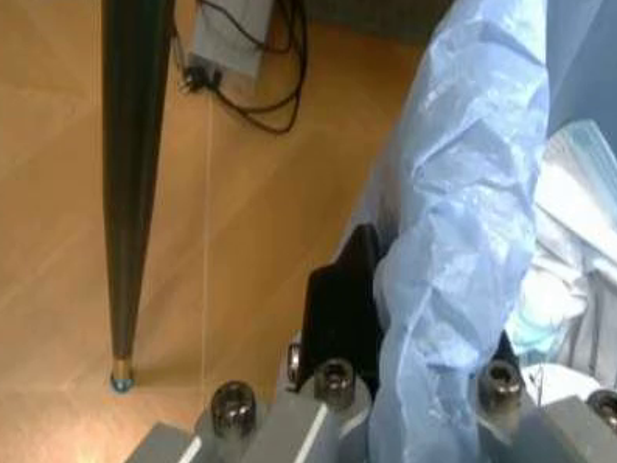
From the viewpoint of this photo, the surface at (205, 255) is 894 mm away.
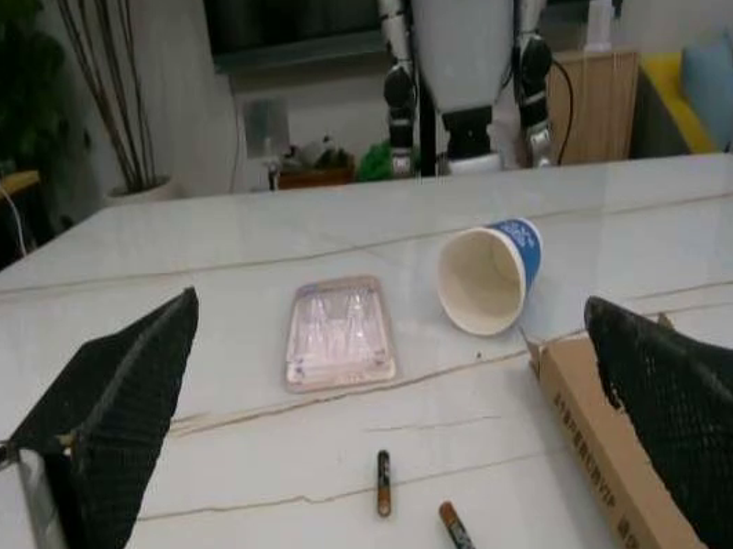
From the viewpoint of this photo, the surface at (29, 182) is 1639 mm away.
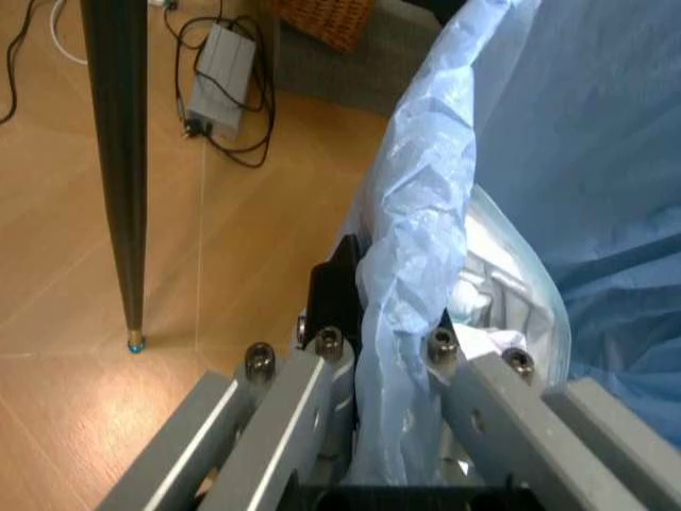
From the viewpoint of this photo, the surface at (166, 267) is 805 mm away.
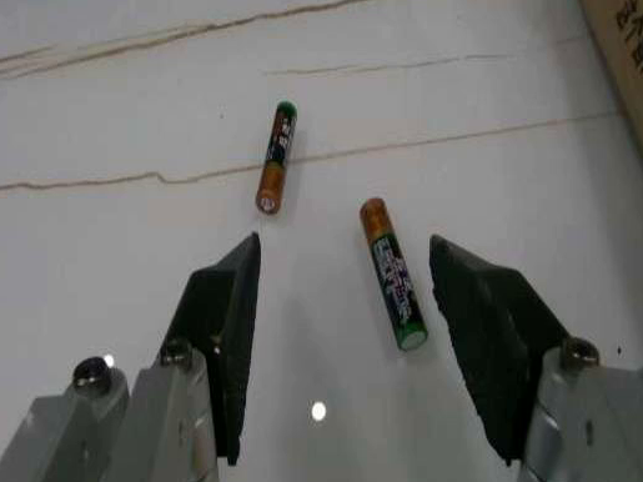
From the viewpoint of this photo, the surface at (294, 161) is 177 mm away.
